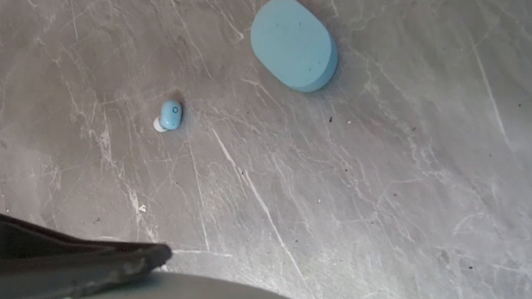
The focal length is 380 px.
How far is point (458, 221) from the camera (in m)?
0.223
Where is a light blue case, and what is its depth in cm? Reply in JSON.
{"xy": [294, 48], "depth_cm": 23.3}
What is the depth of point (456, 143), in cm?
22.1
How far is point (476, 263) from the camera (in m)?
0.220
